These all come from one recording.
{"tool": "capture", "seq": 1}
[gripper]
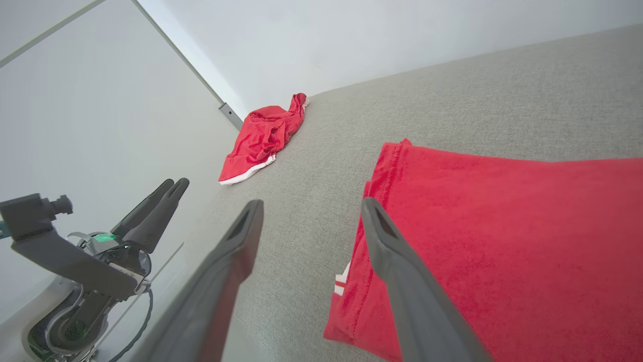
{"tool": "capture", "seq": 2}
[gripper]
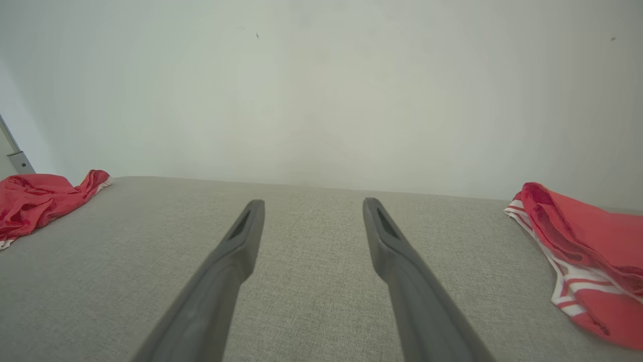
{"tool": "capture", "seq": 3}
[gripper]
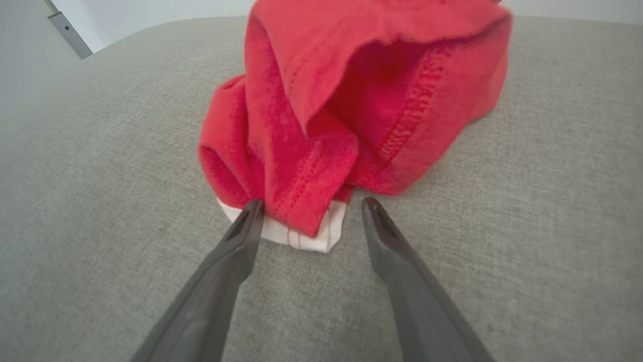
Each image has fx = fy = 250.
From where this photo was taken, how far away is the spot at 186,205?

12.9 cm.

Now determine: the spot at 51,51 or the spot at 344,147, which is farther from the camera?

The spot at 51,51.

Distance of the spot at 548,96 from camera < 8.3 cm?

No.

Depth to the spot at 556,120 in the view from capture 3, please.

11.5 cm.

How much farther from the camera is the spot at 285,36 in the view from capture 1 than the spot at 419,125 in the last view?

64.7 cm.

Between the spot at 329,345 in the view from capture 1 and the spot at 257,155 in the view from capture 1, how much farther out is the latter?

26.8 cm.

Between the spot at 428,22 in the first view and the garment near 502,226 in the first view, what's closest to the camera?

The garment near 502,226 in the first view.

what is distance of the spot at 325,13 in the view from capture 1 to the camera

60.2 cm.

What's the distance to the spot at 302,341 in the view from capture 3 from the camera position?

8.4 cm.

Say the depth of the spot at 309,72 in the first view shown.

77.6 cm.

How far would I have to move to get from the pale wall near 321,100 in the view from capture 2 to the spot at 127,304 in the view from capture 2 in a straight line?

43.5 cm.

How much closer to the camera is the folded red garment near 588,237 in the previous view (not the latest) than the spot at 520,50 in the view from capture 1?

12.0 cm.

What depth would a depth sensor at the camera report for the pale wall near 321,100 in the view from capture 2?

48.6 cm.

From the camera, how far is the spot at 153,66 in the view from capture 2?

56.8 cm.

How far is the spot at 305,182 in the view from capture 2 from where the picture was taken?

57.9 cm.

